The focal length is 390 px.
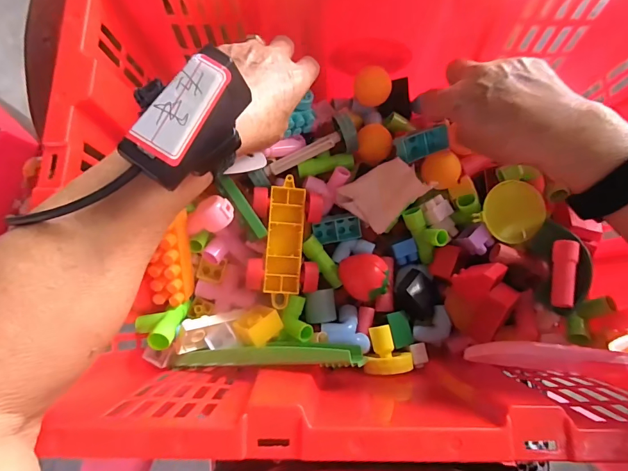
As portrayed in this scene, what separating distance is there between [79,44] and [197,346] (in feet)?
0.841

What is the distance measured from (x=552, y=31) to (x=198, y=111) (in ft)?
1.074

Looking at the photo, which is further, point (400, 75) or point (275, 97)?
point (400, 75)

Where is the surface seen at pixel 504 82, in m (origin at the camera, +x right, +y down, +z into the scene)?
(0.133, -0.107, 0.273)

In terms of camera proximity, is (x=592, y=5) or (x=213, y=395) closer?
(x=213, y=395)

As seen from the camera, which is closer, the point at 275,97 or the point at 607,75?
the point at 275,97

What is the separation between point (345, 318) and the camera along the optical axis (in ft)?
1.218

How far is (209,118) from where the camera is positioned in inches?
7.85

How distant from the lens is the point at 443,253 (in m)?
0.370

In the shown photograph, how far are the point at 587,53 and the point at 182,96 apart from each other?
0.369 meters

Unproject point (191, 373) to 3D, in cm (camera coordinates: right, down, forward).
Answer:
(-10.6, 12.0, 33.7)

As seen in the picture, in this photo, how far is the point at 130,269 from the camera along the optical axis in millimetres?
222

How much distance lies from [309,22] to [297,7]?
0.69 inches

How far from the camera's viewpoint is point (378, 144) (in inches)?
15.10

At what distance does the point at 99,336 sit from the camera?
0.691 ft

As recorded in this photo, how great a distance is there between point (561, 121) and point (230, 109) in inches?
8.09

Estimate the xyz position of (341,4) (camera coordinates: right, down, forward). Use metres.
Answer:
(0.023, -0.195, 0.328)

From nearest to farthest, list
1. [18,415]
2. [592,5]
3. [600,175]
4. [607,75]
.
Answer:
1. [18,415]
2. [600,175]
3. [592,5]
4. [607,75]

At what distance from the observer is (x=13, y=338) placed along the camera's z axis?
185 mm

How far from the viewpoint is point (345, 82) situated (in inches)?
15.93

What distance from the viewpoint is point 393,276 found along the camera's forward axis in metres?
0.389

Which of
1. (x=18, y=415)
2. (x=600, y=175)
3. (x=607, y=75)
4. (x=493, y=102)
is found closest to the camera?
(x=18, y=415)

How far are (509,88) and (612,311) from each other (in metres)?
0.203
